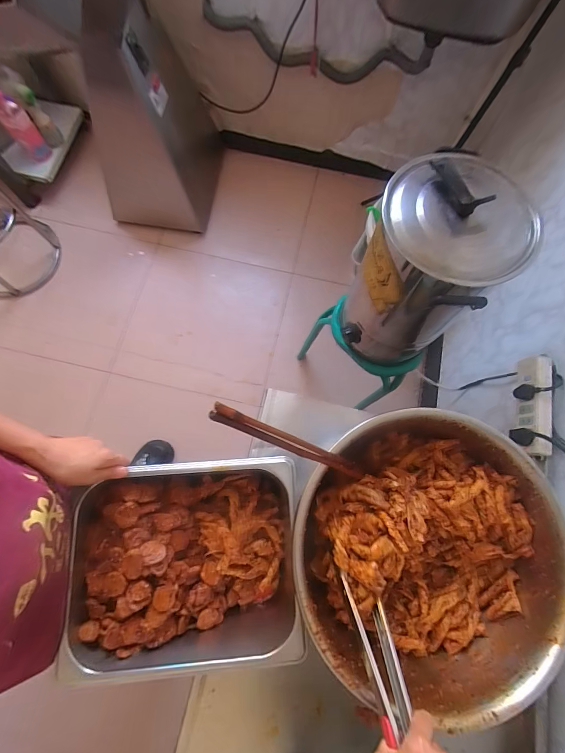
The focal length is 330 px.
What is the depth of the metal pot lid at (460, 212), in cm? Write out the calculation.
Edge pixels: (382, 219), (540, 219)
True span ≈ 25.1 cm
Span in pixels = 540 − 382 = 158 px
Distance = focal length × true span / span in pixels = 330 × 25.1 / 158 = 52.4 cm
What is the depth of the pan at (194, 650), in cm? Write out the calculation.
Edge pixels: (57, 655), (306, 655)
True span ≈ 38.5 cm
Span in pixels = 306 − 57 = 249 px
Distance = focal length × true span / span in pixels = 330 × 38.5 / 249 = 51.0 cm
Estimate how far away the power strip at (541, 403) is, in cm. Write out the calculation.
Edge pixels: (534, 356), (534, 457)
True span ≈ 20.3 cm
Span in pixels = 457 − 356 = 101 px
Distance = focal length × true span / span in pixels = 330 × 20.3 / 101 = 66.3 cm
